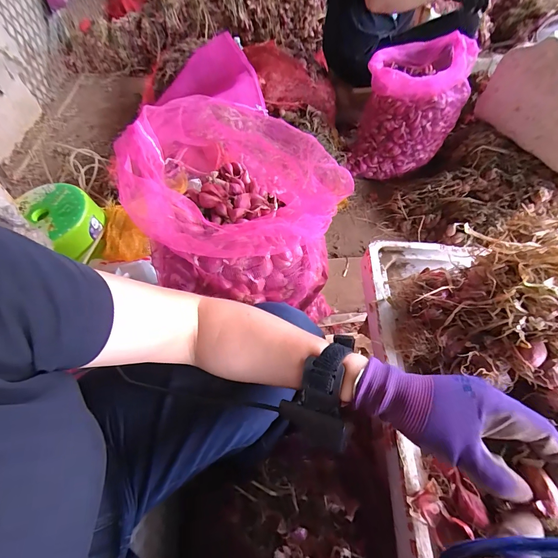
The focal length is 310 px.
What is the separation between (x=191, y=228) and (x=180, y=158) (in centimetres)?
62.1

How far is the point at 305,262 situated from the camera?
43.6 cm

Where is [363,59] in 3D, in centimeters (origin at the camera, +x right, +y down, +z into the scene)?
(35.2, -91.0, 126.8)

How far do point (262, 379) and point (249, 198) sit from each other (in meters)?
0.32

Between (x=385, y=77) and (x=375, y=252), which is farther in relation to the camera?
(x=385, y=77)

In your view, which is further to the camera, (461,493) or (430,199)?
(430,199)

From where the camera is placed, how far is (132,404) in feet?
1.23

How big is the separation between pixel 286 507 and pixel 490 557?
0.31 meters

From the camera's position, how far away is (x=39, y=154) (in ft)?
4.30

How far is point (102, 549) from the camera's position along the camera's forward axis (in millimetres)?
296

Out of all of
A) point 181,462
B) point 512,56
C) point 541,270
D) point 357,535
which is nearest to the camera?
point 541,270

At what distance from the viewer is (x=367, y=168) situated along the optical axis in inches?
47.24

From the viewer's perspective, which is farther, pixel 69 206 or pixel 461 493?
pixel 69 206

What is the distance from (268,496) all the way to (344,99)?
1.45 m

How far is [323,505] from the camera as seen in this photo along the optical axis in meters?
0.44

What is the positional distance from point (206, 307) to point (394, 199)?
1010 millimetres

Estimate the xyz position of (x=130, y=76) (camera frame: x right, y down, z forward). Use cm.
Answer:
(-77.0, -104.9, 158.1)

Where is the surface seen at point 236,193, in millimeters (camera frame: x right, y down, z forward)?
(-70, -142, 509)

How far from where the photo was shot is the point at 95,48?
5.172ft

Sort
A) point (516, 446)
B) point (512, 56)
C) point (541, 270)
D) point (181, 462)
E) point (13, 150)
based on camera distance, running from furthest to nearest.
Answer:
point (13, 150), point (512, 56), point (181, 462), point (541, 270), point (516, 446)

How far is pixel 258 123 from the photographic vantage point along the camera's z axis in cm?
110.1

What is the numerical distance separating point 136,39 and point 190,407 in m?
1.86

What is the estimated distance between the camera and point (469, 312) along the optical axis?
35.6 centimetres
